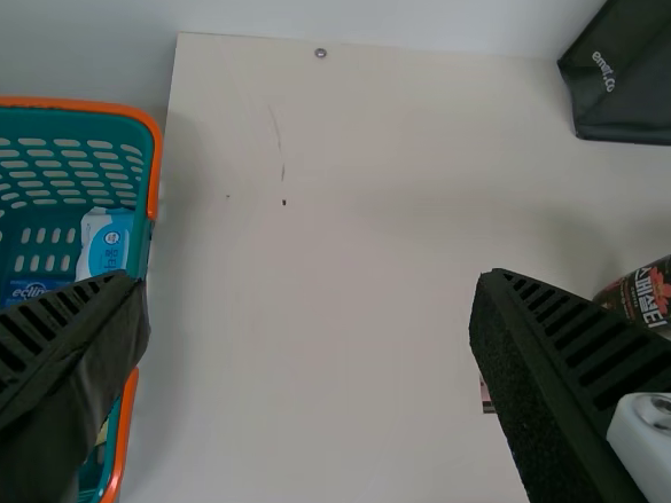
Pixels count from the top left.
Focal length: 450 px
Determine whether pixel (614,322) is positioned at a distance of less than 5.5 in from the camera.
Yes

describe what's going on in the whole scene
two dark ridged gripper fingers reach in over a white tabletop that's mostly clear in the middle. a teal basket with an orange rim sits on the left with some blue and white packages inside. on the right there's a black pouch-like item in the top corner and a dark printed container partly behind the finger.

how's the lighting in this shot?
it's soft and fairly even, with faint shadows on the white surface.

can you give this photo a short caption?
a robot gripper's two dark fingers open above a mostly empty white table with a teal basket at the left.

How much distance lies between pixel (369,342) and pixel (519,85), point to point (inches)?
Somewhere around 15.1 in.

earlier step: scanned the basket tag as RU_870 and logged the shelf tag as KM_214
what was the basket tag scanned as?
RU_870

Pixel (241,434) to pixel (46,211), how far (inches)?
roughly 15.6 in

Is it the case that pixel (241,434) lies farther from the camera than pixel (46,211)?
No

